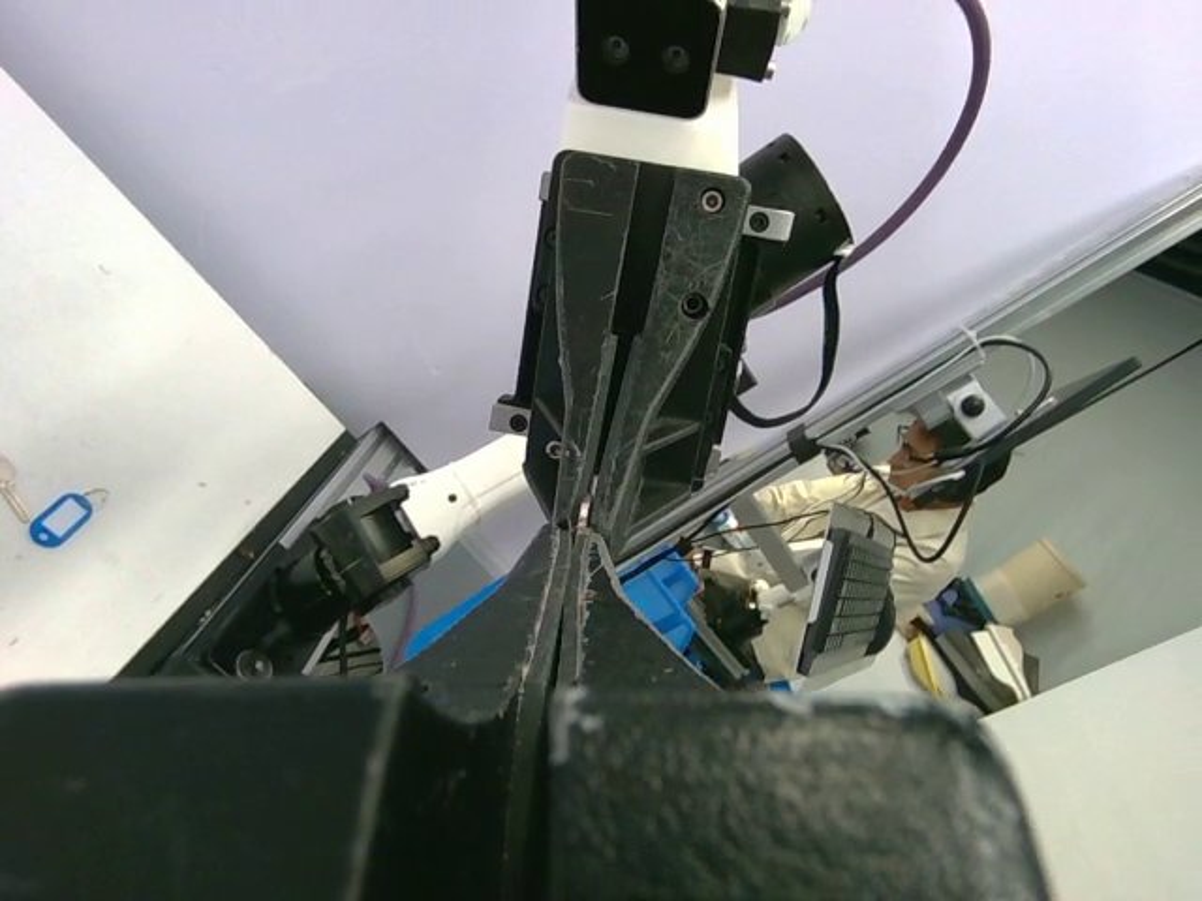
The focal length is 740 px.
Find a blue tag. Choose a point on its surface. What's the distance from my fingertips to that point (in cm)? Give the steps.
Where the fingertips would meet: at (572, 543), depth: about 14.9 cm
Blue tag: at (64, 517), depth: about 49.7 cm
Forward = object depth - fingertip depth = 49.7 - 14.9 = 34.8 cm
Right of the fingertips: about -35.7 cm
Down from the fingertips: about 2.3 cm
Straight-line distance = sqrt(forward^2 + right^2 + down^2) = sqrt(34.8^2 + (-35.7)^2 + 2.3^2) = 49.9 cm
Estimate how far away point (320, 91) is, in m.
0.72
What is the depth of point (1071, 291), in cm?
70.8
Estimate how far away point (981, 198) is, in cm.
70.1
